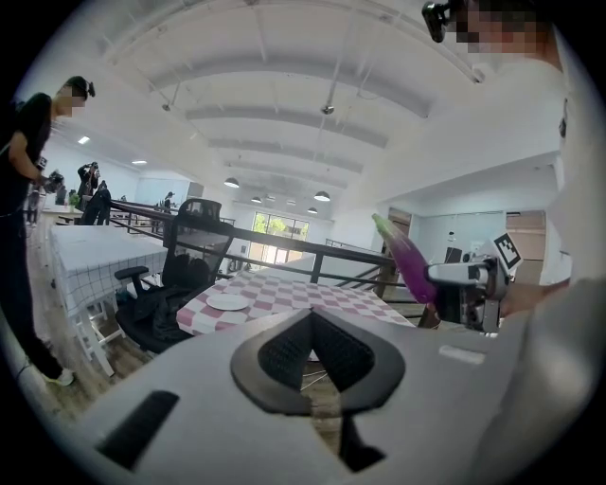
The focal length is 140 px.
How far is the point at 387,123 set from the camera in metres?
2.40

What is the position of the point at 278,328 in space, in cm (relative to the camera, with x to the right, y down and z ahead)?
(-1.6, 5.2, 7.7)

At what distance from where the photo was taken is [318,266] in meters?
1.14

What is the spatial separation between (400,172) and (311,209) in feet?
12.37

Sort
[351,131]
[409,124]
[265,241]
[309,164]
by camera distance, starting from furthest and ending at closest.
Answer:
[309,164], [351,131], [409,124], [265,241]

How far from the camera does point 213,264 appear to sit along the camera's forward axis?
856 mm

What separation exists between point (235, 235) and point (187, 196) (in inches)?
224.21

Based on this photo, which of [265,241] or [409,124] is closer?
[265,241]

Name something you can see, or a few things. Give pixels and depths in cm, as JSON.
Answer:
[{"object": "eggplant", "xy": [407, 260], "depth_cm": 18.4}]

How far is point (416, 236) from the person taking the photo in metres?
3.88

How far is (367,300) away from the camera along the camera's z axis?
0.88 meters

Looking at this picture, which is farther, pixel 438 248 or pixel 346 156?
pixel 346 156

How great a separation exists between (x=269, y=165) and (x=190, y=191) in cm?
328.2

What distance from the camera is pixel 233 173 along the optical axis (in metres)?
5.57

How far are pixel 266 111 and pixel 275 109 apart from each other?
246 mm

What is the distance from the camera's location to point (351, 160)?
4.05 meters

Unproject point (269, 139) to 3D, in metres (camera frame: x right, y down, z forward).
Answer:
(-1.119, -3.064, 3.743)

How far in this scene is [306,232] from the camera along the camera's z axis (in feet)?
20.56
